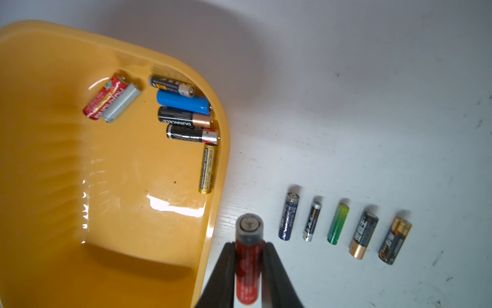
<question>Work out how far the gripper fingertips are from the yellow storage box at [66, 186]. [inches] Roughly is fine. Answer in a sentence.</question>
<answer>That's about 8 inches.</answer>
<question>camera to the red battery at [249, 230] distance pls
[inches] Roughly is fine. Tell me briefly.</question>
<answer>Roughly 3 inches.</answer>
